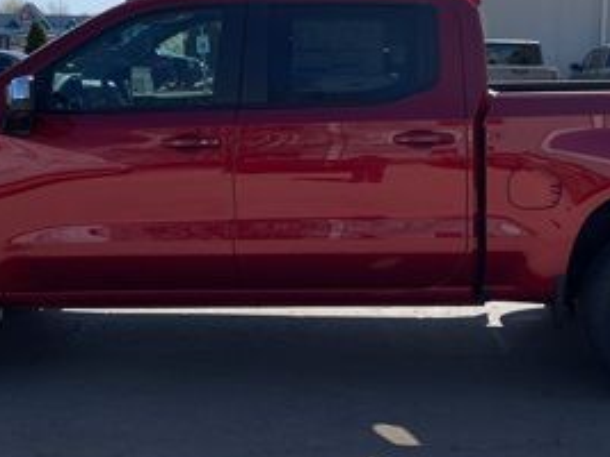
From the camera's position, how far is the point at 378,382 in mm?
5583

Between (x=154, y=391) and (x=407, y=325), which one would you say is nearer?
(x=154, y=391)

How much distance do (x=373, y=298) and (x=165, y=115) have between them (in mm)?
1360

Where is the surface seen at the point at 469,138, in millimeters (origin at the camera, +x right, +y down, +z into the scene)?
(785, -431, 5036)

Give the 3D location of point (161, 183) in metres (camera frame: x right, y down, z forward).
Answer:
(-0.69, -0.22, 5.09)

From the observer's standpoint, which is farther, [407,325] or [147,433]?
[407,325]

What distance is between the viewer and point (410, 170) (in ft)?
16.6

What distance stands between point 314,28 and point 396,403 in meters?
1.88

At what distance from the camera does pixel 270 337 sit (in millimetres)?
6442

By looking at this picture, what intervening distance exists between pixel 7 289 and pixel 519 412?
2.55 metres

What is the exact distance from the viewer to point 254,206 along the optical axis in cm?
510

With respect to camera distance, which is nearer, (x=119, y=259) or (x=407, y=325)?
(x=119, y=259)

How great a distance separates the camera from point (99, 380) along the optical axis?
5.63 metres

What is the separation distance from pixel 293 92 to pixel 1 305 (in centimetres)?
181

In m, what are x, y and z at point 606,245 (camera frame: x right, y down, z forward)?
(1.49, 0.08, 5.26)

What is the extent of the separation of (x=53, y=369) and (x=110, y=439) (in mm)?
1139

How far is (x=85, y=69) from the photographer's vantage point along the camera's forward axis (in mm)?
5163

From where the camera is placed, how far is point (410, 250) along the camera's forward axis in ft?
16.9

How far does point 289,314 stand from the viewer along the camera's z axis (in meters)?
6.93

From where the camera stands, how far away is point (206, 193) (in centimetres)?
509

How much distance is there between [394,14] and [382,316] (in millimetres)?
2416
